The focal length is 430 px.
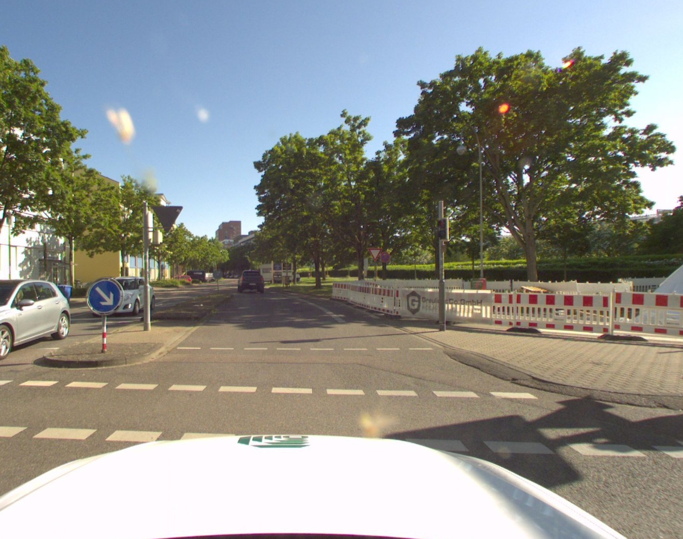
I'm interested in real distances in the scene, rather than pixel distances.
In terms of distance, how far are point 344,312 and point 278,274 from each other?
41.1 m

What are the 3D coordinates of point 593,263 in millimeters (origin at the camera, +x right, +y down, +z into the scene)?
(22746, -518, 45117)

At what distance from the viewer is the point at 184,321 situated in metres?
12.7

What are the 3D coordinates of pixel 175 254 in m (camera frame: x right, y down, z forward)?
(-25.87, -2.25, 63.27)

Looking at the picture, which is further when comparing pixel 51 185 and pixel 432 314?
pixel 51 185

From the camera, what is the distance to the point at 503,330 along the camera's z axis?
12182 mm

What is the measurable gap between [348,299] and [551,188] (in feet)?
37.0

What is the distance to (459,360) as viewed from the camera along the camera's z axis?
7962 mm

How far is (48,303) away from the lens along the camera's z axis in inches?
340

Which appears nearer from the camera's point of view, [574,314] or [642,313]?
[642,313]

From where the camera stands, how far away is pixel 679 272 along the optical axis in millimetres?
16440

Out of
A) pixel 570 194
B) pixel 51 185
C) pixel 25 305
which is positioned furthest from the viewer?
pixel 570 194

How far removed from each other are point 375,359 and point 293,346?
81.4 inches

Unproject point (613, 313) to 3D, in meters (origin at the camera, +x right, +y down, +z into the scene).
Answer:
(10.18, 1.67, 18.76)

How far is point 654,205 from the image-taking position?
27.7m

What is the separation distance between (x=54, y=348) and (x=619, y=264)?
1823 inches

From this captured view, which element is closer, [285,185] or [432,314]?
[432,314]

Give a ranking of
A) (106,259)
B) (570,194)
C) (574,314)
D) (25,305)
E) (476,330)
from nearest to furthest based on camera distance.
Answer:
(25,305) < (476,330) < (574,314) < (570,194) < (106,259)

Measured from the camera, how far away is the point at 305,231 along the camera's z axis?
36.1 metres

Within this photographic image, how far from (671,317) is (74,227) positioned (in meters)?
31.2

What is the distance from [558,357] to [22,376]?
28.2ft

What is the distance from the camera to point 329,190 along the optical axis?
29.5 metres

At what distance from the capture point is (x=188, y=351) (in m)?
7.91
